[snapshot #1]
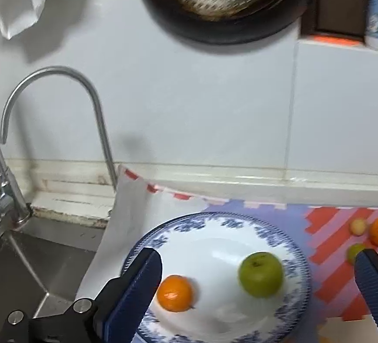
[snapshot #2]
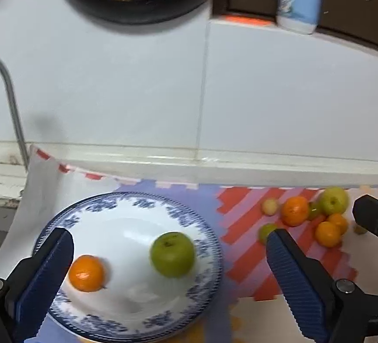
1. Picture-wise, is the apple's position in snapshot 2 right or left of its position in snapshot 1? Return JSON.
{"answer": "left"}
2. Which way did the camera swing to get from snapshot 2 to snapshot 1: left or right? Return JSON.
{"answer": "left"}
